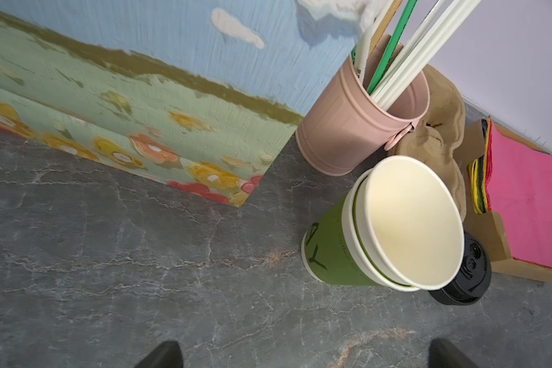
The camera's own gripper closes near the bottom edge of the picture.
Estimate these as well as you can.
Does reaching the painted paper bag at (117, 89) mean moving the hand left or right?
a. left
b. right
a

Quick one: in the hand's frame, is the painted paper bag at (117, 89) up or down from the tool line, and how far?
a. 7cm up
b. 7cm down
a

